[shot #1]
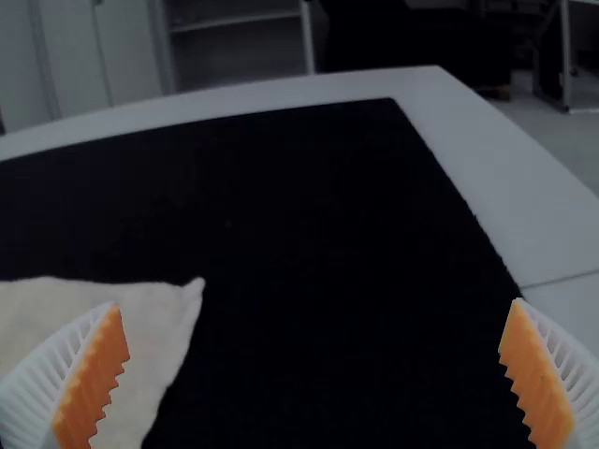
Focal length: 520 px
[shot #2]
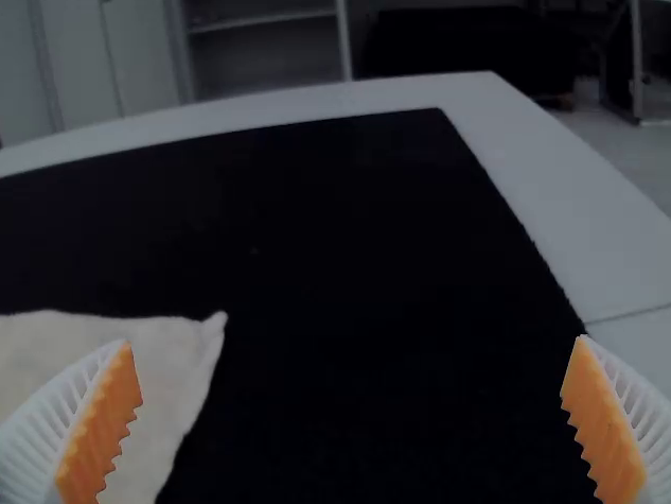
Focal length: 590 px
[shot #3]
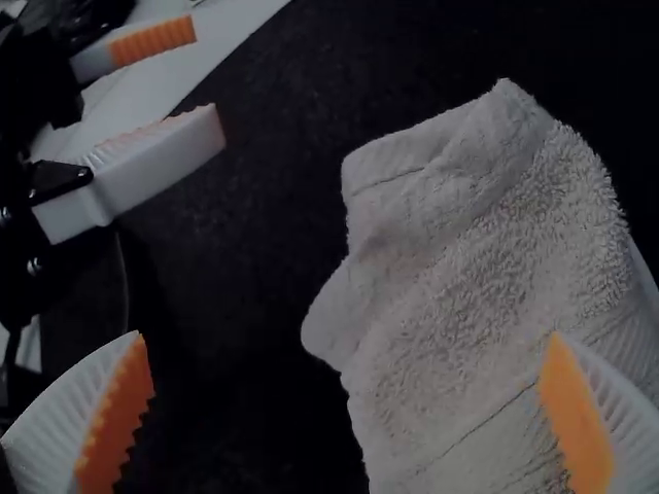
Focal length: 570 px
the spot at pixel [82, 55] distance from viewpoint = 0.2 m
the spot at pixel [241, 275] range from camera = 0.3 m
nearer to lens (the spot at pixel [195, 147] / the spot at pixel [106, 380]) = The spot at pixel [106, 380]
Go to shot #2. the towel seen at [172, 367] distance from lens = 0.4 m
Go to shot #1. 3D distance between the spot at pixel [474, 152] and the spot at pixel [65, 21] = 3.4 m
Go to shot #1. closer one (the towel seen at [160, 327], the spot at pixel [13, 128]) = The towel seen at [160, 327]
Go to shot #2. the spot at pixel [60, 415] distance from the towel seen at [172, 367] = 0.3 m
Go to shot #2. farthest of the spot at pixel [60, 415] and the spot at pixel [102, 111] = The spot at pixel [102, 111]
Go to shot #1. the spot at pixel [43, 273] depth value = 0.5 m
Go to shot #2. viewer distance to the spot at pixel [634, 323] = 0.4 m
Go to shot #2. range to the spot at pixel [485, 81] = 1.0 m
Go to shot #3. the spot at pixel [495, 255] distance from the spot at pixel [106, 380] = 0.1 m
